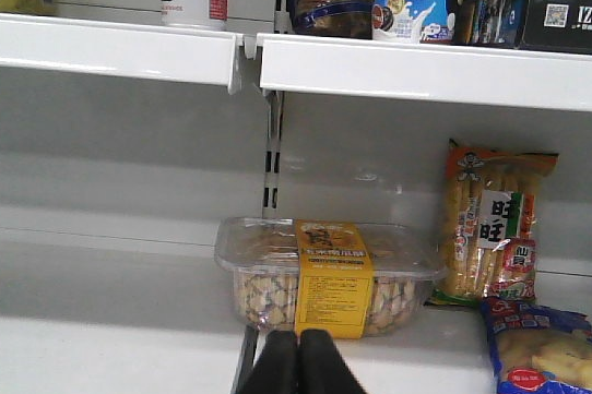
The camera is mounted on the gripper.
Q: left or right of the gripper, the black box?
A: right
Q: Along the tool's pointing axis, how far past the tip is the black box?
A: ~251 millimeters
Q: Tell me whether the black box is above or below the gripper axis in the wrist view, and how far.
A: up: 74 millimeters
